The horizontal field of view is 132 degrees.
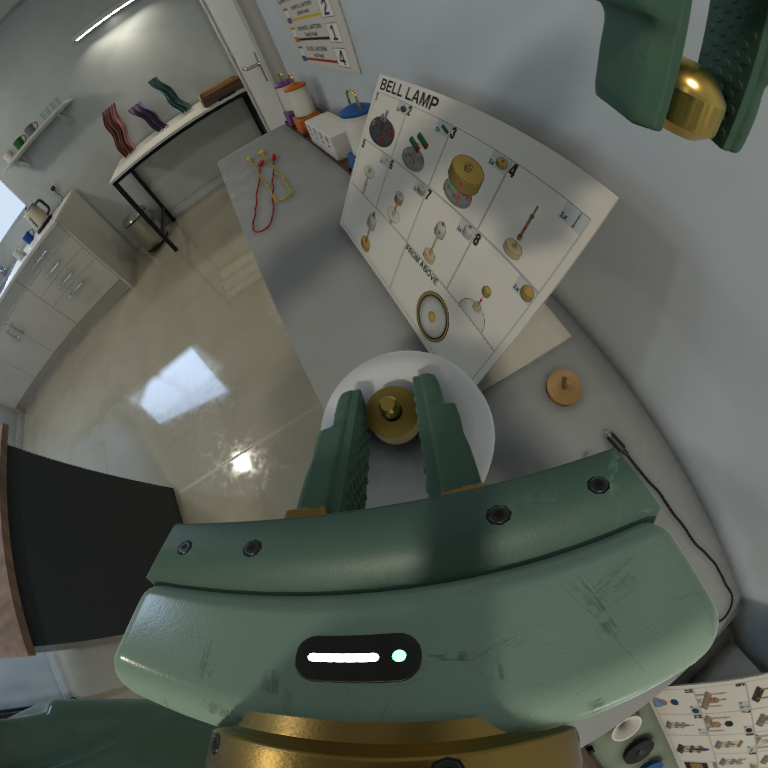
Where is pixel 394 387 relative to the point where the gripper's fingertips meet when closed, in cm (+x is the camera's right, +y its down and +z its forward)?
(0.1, -0.6, -0.4)

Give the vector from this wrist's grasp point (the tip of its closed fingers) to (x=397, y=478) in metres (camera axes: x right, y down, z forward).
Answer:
(0.003, 0.036, -0.002)

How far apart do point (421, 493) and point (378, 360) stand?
75mm

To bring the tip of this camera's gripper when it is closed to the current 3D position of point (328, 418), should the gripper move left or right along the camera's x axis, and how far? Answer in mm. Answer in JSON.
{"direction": "left", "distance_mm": 33}

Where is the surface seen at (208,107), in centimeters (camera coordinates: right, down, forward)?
(-109.8, -173.0, 135.9)

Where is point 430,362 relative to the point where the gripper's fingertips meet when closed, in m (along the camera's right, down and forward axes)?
(0.021, -0.019, 0.021)

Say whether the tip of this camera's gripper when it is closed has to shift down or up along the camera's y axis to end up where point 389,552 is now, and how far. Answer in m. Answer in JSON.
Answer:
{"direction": "down", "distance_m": 0.022}

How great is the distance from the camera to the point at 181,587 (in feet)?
0.18

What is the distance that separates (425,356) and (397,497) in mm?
76

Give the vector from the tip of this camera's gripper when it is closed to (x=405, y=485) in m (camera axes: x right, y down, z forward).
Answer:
(0.007, 0.039, -0.003)

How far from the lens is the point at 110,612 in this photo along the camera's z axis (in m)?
0.62

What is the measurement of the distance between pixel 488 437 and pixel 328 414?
8.6cm

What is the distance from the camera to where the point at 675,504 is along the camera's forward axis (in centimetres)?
30.4

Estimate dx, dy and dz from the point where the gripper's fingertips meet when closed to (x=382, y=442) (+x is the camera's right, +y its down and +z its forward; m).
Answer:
(-0.004, 0.020, 0.001)

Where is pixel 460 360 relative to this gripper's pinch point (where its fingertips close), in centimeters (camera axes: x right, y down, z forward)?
(9.0, -3.7, 24.7)

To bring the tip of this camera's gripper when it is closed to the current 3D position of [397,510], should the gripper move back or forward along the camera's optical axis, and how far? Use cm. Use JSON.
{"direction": "back", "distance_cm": 9.0}

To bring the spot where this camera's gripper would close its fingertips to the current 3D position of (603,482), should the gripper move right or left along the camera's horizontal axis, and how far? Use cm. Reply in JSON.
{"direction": "right", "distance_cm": 3.8}

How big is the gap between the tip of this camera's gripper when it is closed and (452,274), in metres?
0.27

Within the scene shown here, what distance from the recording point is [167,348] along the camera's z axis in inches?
66.00

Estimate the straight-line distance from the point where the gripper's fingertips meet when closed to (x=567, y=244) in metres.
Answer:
0.21
